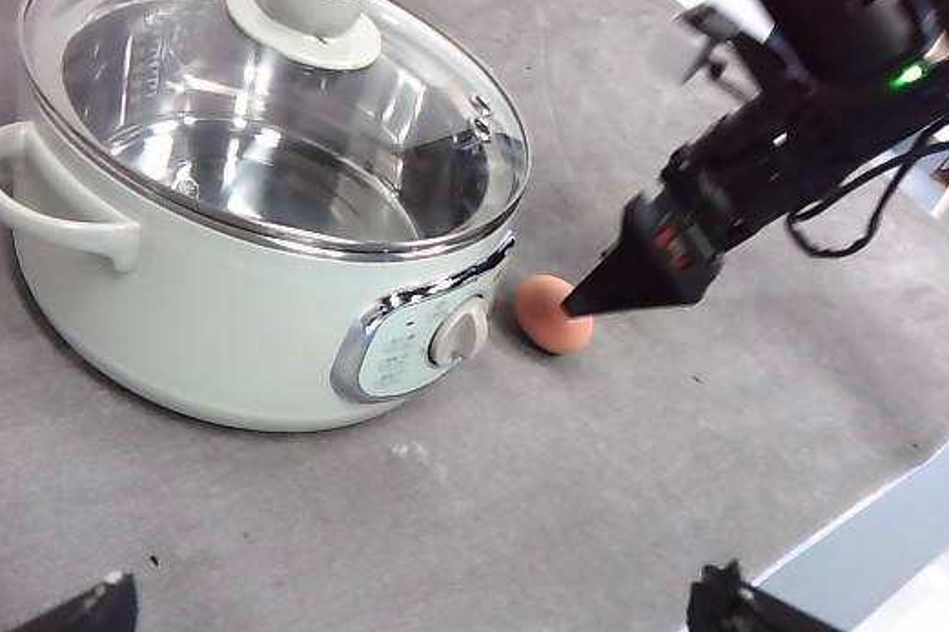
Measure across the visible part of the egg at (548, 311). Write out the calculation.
Real size ≈ 5.6 cm
Endpoints: (528, 279), (574, 351)
Size in the image = sqrt((574 - 528)^2 + (351 - 279)^2) = 85 px
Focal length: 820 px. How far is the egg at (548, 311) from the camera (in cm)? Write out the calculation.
Depth = focal length * real size / size in the image = 820 * 5.6 / 85 = 54.0 cm
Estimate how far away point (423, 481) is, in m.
0.449
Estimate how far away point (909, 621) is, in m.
0.496
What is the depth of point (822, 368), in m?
0.642
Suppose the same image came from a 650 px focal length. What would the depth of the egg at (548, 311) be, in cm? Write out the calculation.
Depth = focal length * real size / size in the image = 650 * 5.6 / 85 = 42.8 cm
